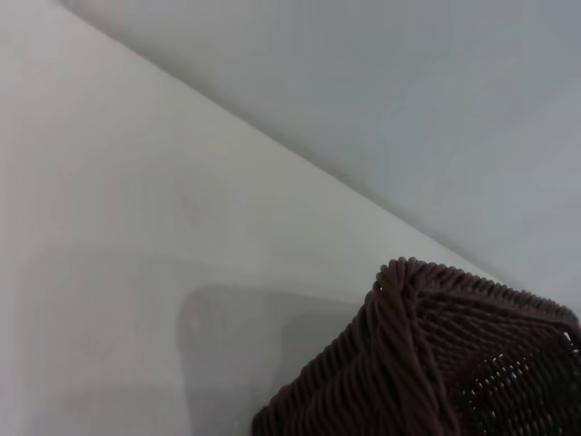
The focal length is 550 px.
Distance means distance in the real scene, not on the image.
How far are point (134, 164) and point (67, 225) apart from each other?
6.4cm

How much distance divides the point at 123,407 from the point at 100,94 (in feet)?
0.567

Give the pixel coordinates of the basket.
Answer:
(427, 355)

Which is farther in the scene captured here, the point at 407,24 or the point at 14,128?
the point at 407,24

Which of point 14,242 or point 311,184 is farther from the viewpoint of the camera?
point 311,184

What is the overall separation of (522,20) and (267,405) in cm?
31.6

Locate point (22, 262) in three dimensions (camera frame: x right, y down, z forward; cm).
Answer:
(-10.3, 1.7, 21.9)

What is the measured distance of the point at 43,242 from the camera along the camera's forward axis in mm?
231

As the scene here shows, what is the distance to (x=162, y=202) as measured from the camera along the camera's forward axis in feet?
0.979

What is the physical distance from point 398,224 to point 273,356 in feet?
0.918

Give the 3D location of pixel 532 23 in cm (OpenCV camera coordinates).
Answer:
(17.6, -14.0, 39.7)

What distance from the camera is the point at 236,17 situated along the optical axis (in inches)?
14.54

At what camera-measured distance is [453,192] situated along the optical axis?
56.2 cm

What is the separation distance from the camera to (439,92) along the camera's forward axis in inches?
17.47

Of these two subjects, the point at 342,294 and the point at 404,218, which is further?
the point at 404,218

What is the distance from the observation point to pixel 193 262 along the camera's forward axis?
292mm

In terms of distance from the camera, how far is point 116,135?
299 millimetres

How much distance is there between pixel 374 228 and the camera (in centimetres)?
49.6
